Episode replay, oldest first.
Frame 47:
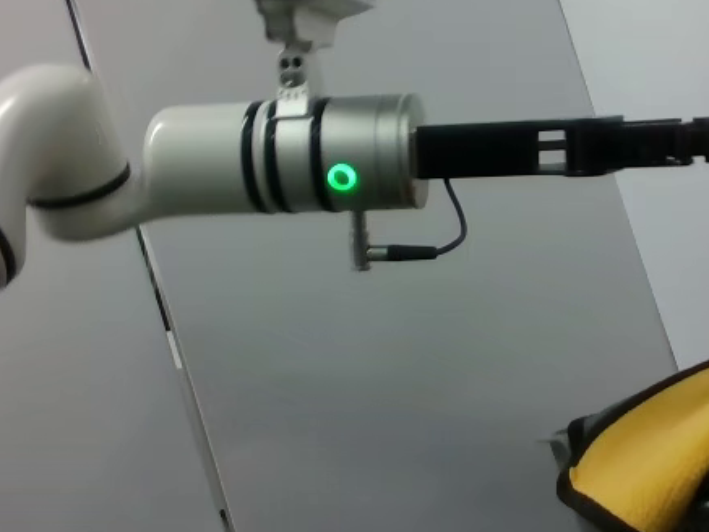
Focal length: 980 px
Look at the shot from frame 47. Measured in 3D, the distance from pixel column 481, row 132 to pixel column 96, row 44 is 16.1 inches.
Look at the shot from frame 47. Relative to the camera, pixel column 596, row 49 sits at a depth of 33.0 inches.
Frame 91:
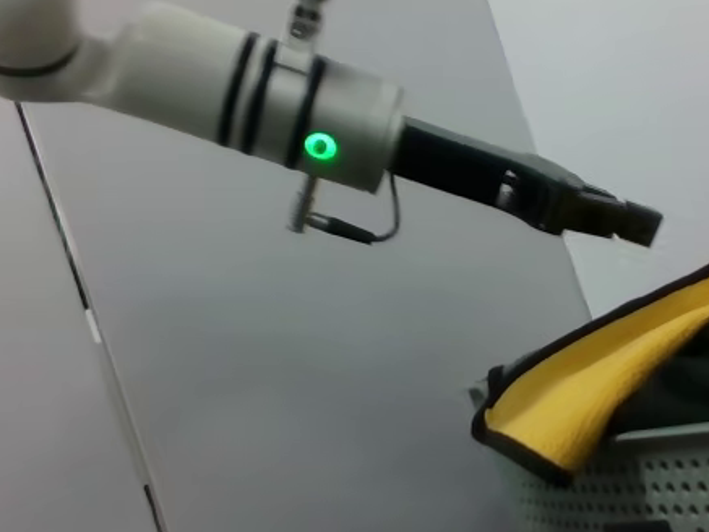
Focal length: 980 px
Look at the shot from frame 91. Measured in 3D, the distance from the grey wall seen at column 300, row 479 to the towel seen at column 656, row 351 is 14.5 inches.
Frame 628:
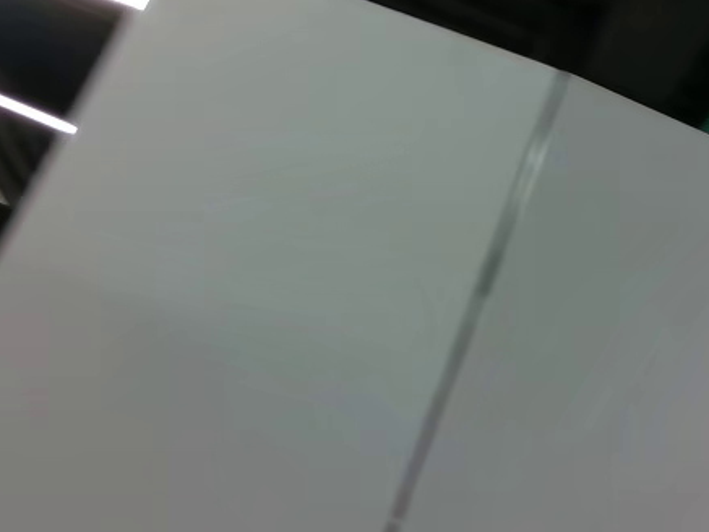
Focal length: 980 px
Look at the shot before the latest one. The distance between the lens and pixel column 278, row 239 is 30.3 inches.
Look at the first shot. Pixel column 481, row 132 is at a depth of 18.1 inches.
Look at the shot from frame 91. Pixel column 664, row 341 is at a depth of 17.1 inches.
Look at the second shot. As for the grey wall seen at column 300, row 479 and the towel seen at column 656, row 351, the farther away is the grey wall.
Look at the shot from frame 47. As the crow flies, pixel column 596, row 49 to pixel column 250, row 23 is 11.5 inches.
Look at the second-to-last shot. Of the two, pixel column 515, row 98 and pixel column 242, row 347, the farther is pixel column 515, row 98.
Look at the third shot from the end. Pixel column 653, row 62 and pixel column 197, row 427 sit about 17.8 inches from each other.
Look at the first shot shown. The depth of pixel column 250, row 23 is 31.3 inches.
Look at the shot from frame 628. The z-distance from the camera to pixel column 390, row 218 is 34.6 inches.
